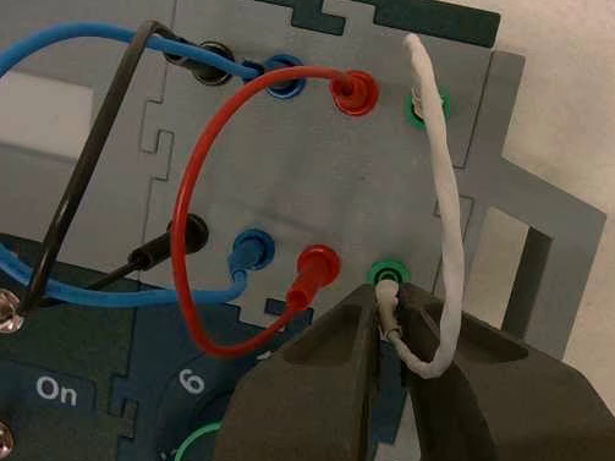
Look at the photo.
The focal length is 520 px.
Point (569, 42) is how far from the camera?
22.0 centimetres
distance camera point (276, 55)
15.9 centimetres
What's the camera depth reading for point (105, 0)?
16.8 centimetres
